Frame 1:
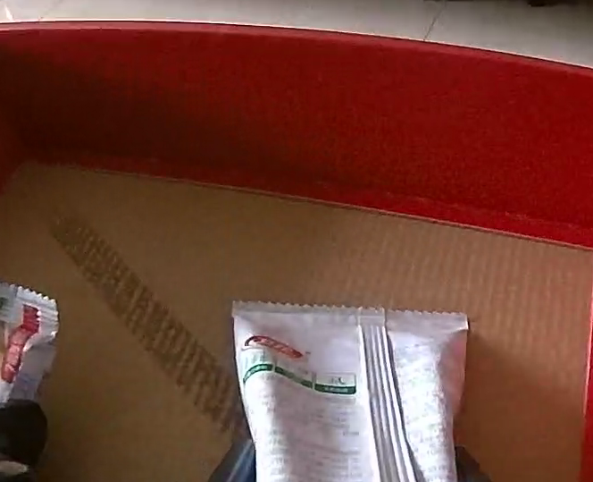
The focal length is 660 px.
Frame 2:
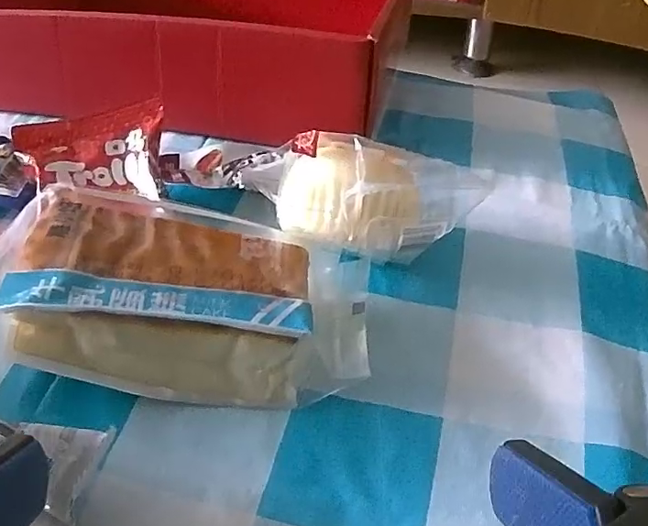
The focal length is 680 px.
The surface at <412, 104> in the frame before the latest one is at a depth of 21cm.
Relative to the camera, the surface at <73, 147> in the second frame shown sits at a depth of 32cm.
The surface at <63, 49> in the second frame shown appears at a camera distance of 35cm.
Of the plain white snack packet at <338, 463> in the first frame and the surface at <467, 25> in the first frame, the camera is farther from the surface at <467, 25> in the first frame.
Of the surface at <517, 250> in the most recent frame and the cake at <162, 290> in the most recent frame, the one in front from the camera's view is the cake at <162, 290> in the most recent frame.
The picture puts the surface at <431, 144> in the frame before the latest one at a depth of 22cm.
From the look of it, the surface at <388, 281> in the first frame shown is 22cm from the camera.
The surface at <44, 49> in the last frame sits 36cm from the camera.
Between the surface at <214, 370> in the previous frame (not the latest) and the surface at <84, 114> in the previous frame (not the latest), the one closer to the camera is the surface at <214, 370> in the previous frame (not the latest).
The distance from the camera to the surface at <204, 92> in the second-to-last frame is 23cm.
